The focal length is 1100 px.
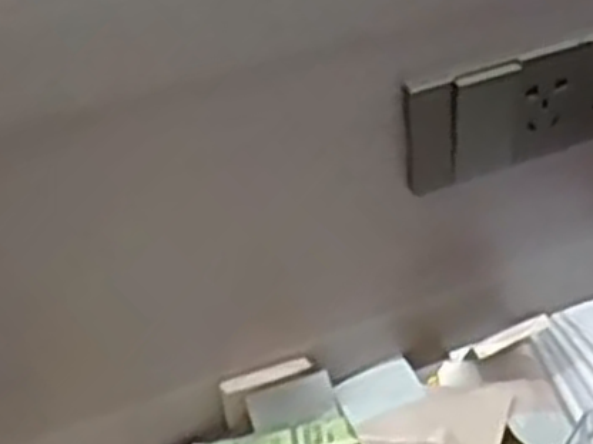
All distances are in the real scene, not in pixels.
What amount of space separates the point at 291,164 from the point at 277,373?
0.421 ft

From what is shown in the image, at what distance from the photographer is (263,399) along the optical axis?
2.189ft

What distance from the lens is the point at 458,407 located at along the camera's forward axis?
25.54 inches

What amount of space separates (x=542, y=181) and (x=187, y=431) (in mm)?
278

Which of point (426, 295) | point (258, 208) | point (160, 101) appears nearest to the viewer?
point (160, 101)

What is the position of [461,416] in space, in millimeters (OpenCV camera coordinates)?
(97, 115, 644)

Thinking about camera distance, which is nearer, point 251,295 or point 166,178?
point 166,178

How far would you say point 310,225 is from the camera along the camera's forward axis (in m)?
0.63

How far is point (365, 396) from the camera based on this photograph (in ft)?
2.22

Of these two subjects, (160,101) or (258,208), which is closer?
(160,101)

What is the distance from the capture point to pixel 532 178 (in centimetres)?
72.7

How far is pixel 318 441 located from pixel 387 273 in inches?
4.44

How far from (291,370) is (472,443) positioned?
0.11 meters

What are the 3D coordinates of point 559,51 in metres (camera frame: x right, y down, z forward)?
(0.134, -0.088, 0.552)

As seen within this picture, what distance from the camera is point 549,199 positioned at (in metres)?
0.73

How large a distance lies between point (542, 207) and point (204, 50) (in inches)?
11.57

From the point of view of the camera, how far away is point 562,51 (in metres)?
0.55

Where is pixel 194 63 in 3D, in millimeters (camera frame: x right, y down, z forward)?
(-46, -75, 539)

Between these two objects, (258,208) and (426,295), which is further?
(426,295)

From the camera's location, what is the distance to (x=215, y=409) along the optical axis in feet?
2.21

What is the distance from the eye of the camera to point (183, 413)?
2.199ft

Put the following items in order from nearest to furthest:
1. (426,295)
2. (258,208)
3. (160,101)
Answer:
(160,101) < (258,208) < (426,295)

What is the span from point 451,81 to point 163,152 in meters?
0.15
